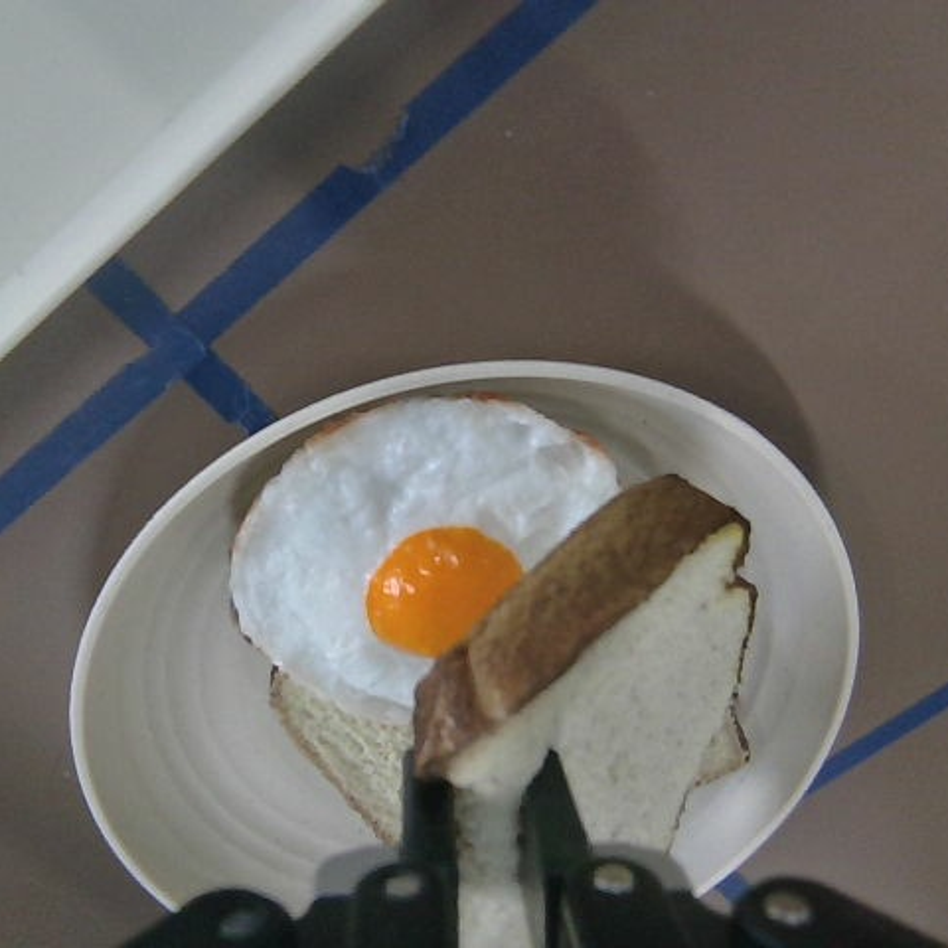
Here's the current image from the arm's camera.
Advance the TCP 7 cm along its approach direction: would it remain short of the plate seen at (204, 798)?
yes
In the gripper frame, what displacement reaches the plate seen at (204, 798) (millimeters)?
left by 71 mm, down by 41 mm, forward by 92 mm
